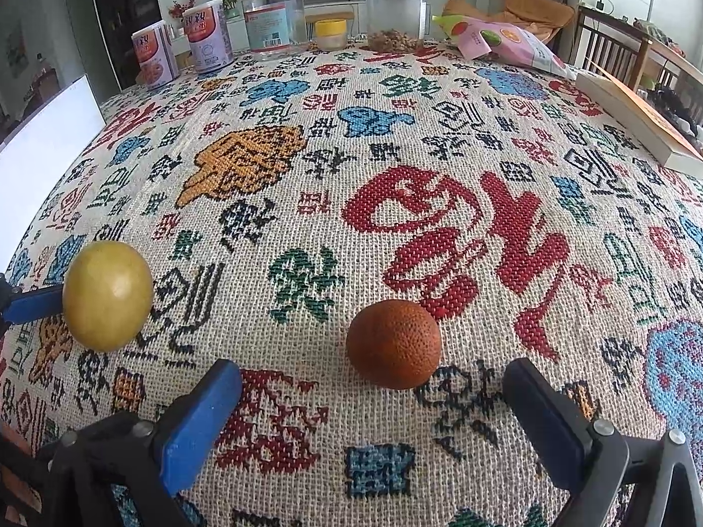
Q1. Grasp planning: width of the russet orange at (394, 344)? A rough figure will do.
A1. ~3 centimetres

Q2. Can you measure the yellow fruit at (108, 294) to the russet orange at (394, 344)? A rough figure will do.
A2. ~12 centimetres

